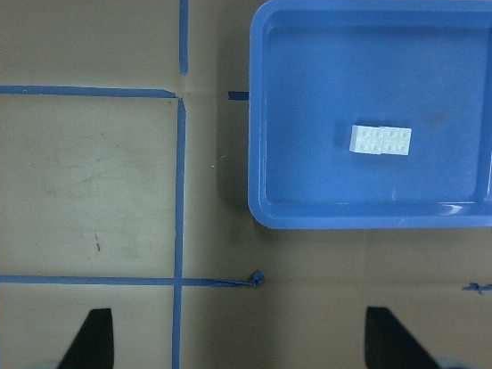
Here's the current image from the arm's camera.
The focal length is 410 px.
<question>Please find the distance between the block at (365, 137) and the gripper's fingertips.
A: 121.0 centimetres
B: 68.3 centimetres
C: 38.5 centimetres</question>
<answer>C</answer>
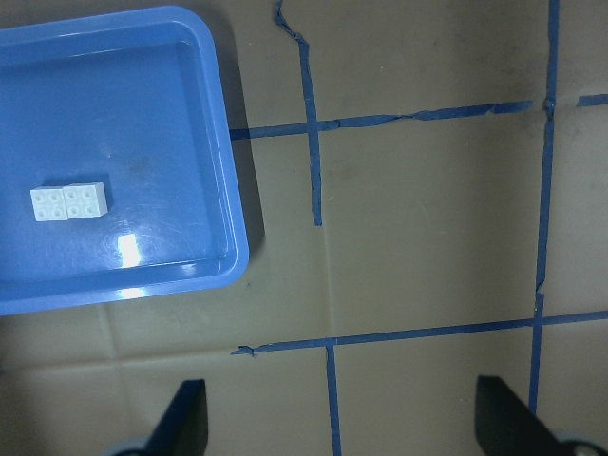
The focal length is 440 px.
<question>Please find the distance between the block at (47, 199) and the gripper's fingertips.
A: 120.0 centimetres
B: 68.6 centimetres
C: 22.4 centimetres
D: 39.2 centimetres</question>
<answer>D</answer>
